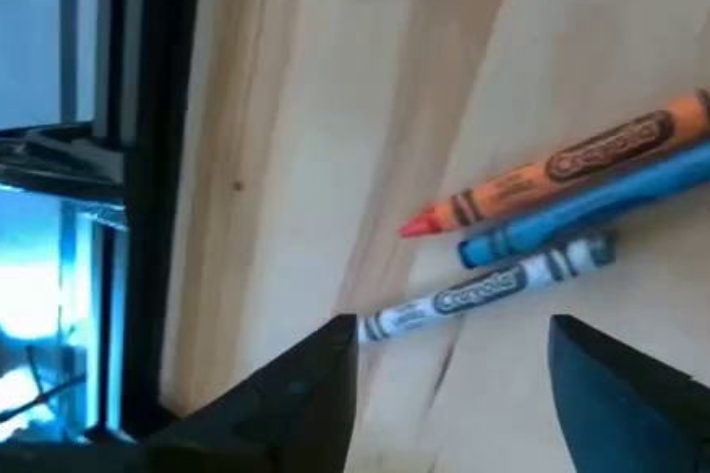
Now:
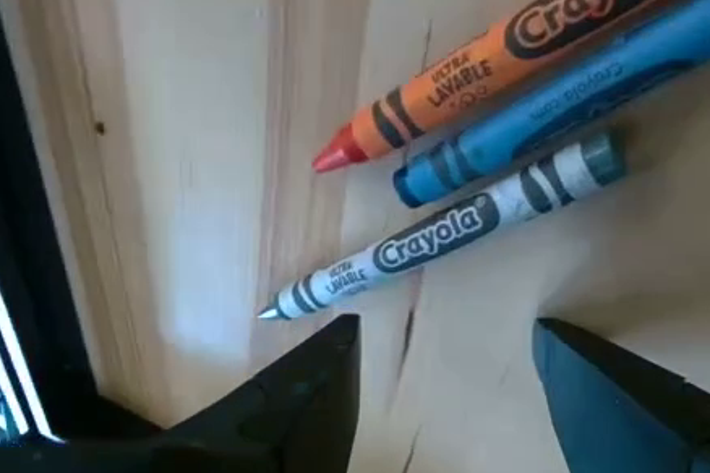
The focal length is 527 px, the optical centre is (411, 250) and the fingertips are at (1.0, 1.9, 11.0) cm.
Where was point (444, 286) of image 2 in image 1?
[481, 330]
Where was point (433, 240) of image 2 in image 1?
[479, 293]
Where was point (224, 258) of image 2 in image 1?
[310, 294]
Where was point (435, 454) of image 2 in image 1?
out of view
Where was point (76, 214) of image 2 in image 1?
[195, 247]
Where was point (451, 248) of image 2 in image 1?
[491, 299]
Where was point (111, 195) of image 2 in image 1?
[230, 236]
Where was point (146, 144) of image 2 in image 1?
[271, 203]
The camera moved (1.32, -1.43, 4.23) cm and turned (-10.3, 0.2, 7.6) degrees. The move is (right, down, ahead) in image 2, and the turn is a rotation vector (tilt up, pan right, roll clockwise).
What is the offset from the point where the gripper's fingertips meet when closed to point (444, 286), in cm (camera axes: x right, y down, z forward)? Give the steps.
In image 1: (481, 330)
Lens distortion: small
With the camera's turn undone = (481, 330) rotated by (10.3, -0.2, -7.6) degrees = (482, 225)
Disparity in y = 225 - 286 = -61 px
Pixels from centre = 225 - 250 = -25 px
Depth = (focal length * move down - pixels from centre * move ahead) / disparity = (527 * (-1.43) - (-25) * 4.23) / (-61) = (-753.61 - (-105.75)) / (-61) = -647.86 / (-61) = 10.6 cm
Right of the camera = (x - centre x) * depth / focal length = (444 - 411) * 10.6 / 527 = 0.7 cm
Down from the camera = (y - centre y) * depth / focal length = (286 - 250) * 10.6 / 527 = 0.7 cm
From the fingertips = (right, down, depth) - fingertips = (0.7, 0.7, 10.6) - (1.0, 1.9, 11.0) = (-0.3, -1.2, -0.4) cm
Is that point where the fingertips would close? maybe
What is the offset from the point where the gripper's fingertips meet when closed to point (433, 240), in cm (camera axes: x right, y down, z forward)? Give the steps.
In image 1: (479, 293)
Lens distortion: small
With the camera's turn undone = (479, 293) rotated by (10.3, -0.2, -7.6) degrees = (476, 189)
Disparity in y = 189 - 240 = -51 px
Pixels from centre = 189 - 250 = -61 px
Depth = (focal length * move down - pixels from centre * move ahead) / disparity = (527 * (-1.43) - (-61) * 4.23) / (-51) = (-753.61 - (-258.03)) / (-51) = -495.58 / (-51) = 9.7 cm
Right of the camera = (x - centre x) * depth / focal length = (433 - 411) * 9.7 / 527 = 0.4 cm
Down from the camera = (y - centre y) * depth / focal length = (240 - 250) * 9.7 / 527 = -0.2 cm
From the fingertips = (right, down, depth) - fingertips = (0.4, -0.2, 9.7) - (1.0, 1.9, 11.0) = (-0.6, -2.1, -1.3) cm
Is that point where the fingertips would close? no
